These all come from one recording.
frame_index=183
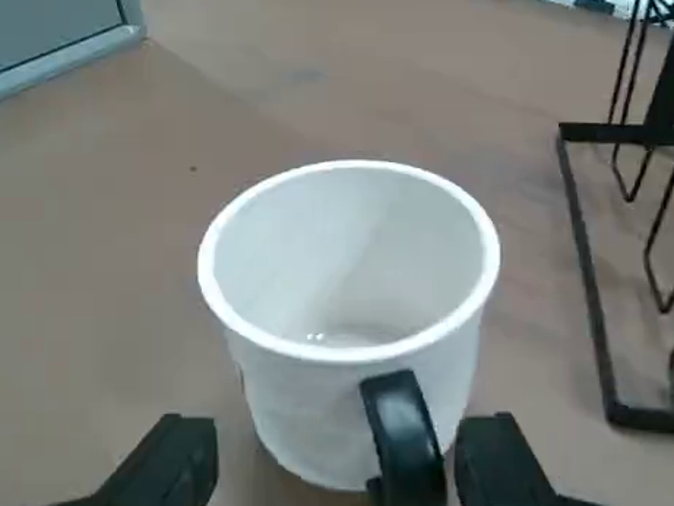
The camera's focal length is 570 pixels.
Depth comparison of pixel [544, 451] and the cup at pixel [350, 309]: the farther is the cup at pixel [350, 309].
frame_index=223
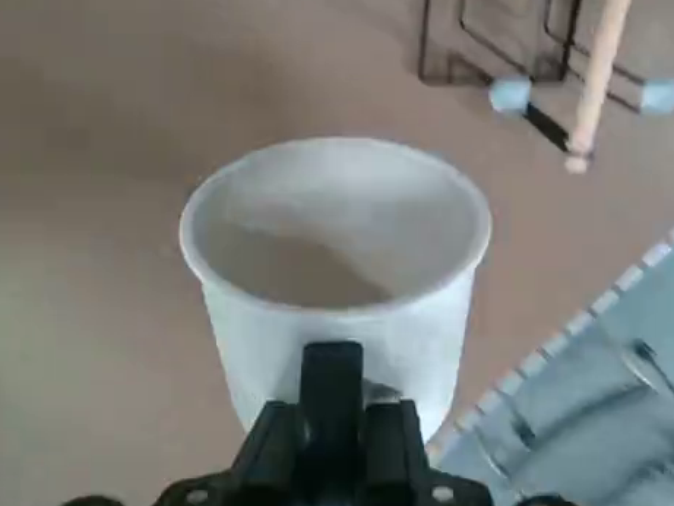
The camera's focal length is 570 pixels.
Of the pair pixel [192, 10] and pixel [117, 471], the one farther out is pixel [117, 471].
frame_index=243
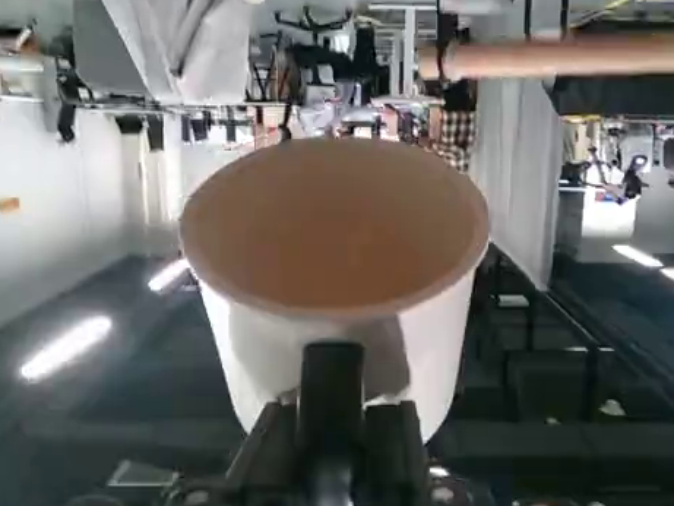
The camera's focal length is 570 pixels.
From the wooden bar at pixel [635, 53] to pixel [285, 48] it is two hundred twenty-two inches.
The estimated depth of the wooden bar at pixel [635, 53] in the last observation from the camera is eight inches.
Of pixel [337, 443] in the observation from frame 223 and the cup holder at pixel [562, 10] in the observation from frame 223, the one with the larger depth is the cup holder at pixel [562, 10] in the observation from frame 223.
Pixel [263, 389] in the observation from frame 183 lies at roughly seven inches from the camera.
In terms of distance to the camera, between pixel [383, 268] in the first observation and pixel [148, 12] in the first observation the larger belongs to pixel [148, 12] in the first observation.
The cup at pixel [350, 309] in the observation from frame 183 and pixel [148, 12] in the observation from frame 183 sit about twenty-one inches from each other.
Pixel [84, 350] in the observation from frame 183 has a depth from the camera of eleven inches.
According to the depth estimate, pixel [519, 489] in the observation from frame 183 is four inches from the camera.
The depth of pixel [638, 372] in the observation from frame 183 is nine inches.
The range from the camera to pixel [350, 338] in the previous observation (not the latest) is five inches.
